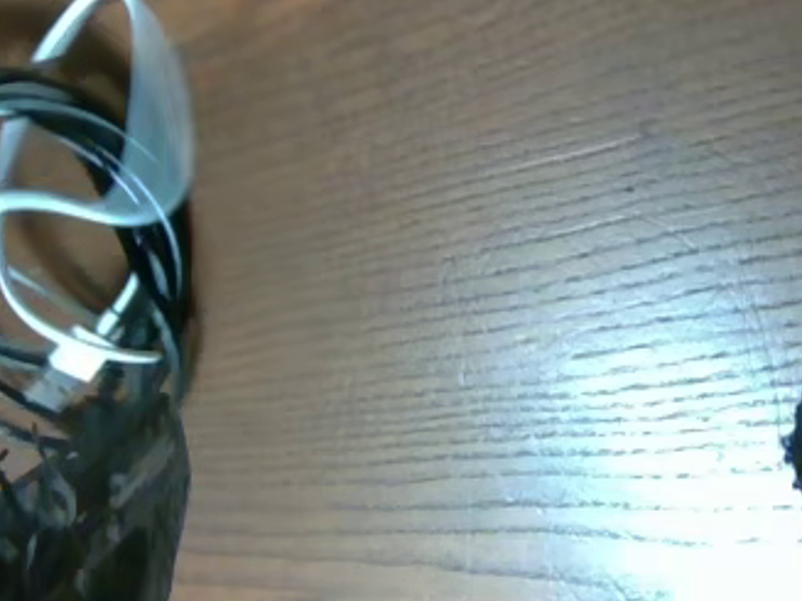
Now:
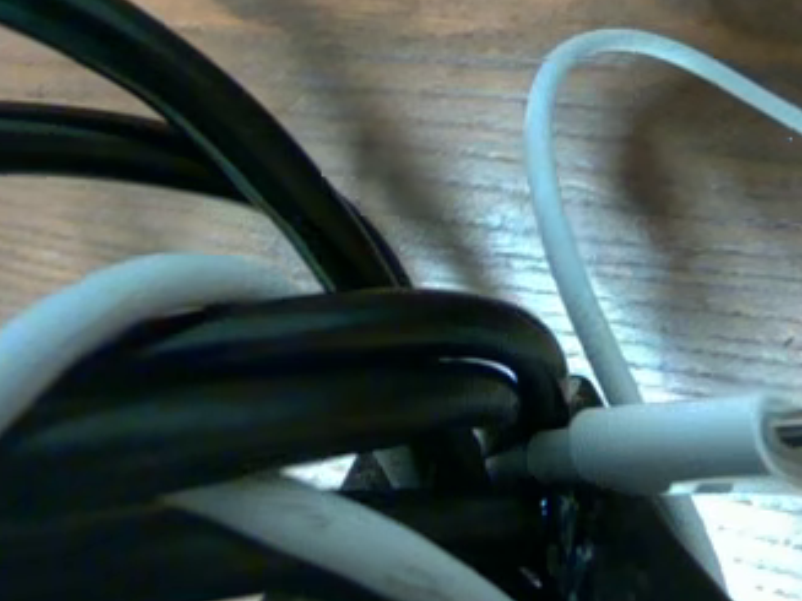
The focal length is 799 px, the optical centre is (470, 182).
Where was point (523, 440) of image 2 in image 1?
on the gripper
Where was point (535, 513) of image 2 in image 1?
on the gripper
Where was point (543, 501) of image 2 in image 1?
on the gripper
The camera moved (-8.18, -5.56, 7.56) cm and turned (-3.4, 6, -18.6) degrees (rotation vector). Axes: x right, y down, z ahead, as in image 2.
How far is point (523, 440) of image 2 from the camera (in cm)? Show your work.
In image 1: it moves with the camera, so can't triangulate
Depth by eye ≈ 8.3 cm
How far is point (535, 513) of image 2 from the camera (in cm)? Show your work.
In image 1: it moves with the camera, so can't triangulate
Depth by eye ≈ 6.9 cm
